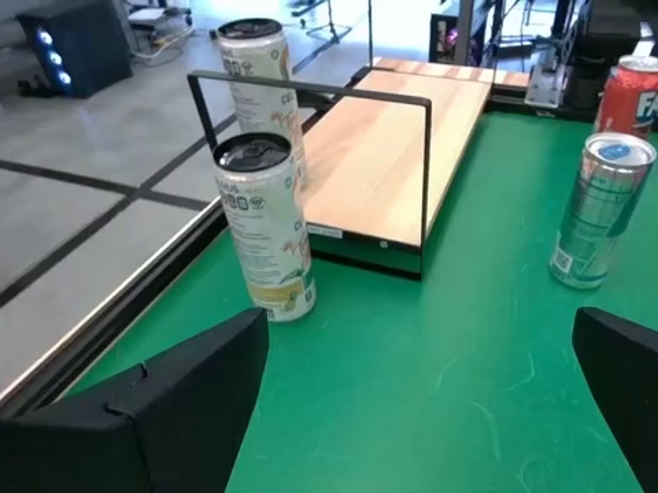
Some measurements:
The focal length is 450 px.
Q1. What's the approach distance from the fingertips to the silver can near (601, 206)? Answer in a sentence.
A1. The gripper's remaining advance to be level with the silver can near (601, 206) is 251 mm.

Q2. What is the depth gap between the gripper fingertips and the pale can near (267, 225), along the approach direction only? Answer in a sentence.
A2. The pale can near (267, 225) lies ahead of the gripper tips, along the gripper axis, by 205 mm.

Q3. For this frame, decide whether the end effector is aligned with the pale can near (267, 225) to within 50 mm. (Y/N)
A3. N

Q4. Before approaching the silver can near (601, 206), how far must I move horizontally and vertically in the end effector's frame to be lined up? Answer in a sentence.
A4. Aligning the claw with the silver can near (601, 206) in the gripper frame takes 166 mm right and 33 mm down.

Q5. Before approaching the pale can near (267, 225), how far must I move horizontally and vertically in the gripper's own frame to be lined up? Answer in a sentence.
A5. In the end effector's frame, pointing the fingers straight at the pale can near (267, 225) calls for a shift of 91 mm left and 35 mm down.

